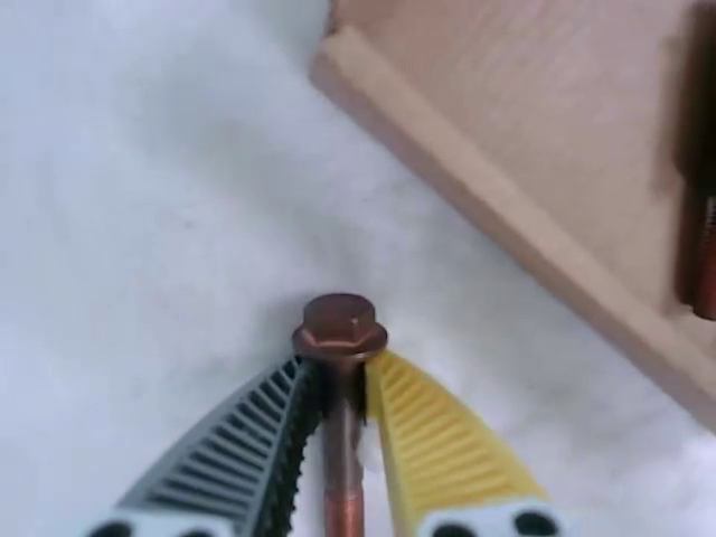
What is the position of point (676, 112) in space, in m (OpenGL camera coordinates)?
(0.089, 0.041, -0.138)

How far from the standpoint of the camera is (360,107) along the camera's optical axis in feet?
0.37

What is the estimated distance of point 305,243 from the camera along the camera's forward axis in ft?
0.40

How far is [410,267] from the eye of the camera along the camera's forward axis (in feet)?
0.42

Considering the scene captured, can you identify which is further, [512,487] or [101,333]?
[101,333]

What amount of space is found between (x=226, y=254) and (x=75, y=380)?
48 millimetres

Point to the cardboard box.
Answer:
(526,233)

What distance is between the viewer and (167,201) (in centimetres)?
11.5

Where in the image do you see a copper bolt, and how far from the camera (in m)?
[339, 332], 0.115 m

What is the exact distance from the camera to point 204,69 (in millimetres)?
109

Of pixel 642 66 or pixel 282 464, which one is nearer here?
pixel 282 464

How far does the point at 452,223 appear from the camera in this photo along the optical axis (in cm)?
12.6

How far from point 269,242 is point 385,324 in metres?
0.04

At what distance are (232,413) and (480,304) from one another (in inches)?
2.68

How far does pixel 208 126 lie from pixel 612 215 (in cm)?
11.0

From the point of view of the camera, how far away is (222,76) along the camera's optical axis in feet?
0.36

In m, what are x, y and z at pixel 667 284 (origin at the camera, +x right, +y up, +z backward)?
(0.093, -0.007, -0.149)

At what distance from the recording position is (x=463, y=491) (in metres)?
0.08
